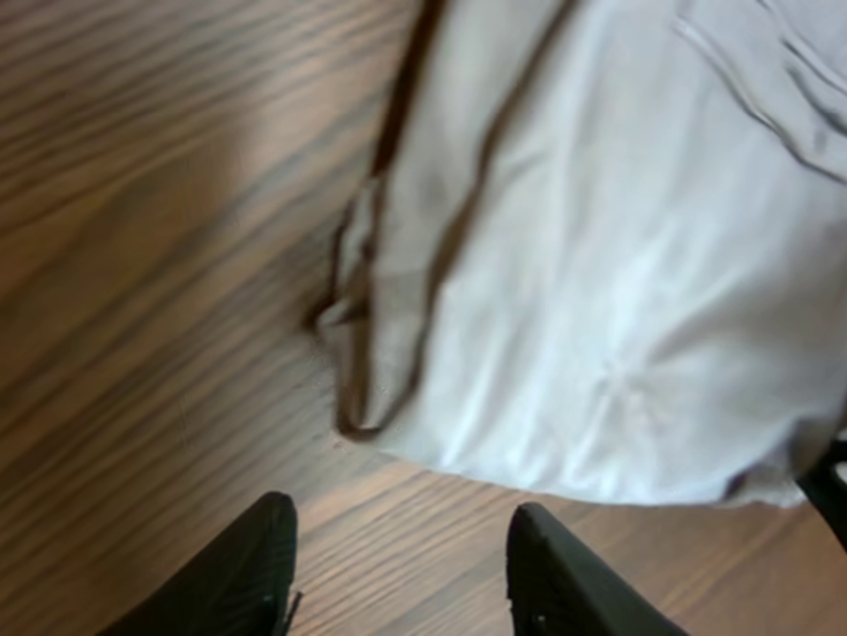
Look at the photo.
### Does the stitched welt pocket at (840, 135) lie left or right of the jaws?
right

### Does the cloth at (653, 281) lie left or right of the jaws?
right

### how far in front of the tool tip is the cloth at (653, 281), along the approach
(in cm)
about 11.2 cm

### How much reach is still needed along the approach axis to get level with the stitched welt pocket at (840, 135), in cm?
about 16.3 cm

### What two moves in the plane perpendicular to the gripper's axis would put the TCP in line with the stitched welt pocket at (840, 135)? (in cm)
17.3 cm to the right, then 3.9 cm up

